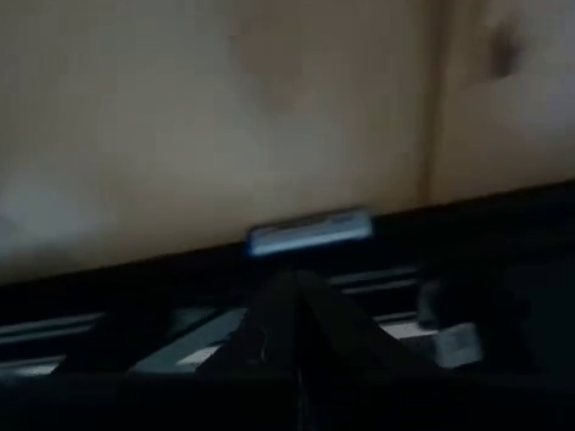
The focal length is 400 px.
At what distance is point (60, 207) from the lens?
119 mm

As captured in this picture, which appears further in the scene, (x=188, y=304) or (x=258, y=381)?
(x=188, y=304)

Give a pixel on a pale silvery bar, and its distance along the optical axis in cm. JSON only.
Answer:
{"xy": [308, 233], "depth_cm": 13.3}

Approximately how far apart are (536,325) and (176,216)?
0.110 m

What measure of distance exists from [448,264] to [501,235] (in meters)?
0.018

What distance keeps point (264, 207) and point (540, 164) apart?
81 mm

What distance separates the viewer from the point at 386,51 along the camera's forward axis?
84 millimetres

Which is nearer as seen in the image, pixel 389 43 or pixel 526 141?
pixel 389 43

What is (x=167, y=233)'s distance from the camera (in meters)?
0.137

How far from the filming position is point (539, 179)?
0.126m

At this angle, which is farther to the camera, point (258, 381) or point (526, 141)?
point (526, 141)

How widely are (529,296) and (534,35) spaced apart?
7.1cm

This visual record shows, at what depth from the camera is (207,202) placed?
0.124 metres

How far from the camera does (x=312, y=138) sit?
0.103 metres

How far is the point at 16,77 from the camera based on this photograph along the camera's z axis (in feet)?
0.262

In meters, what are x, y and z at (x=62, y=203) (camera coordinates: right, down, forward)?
(-0.070, -0.004, 0.118)

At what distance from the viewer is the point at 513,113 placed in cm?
10.2

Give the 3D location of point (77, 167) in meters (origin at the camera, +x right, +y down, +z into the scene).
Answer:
(-0.058, -0.013, 0.105)
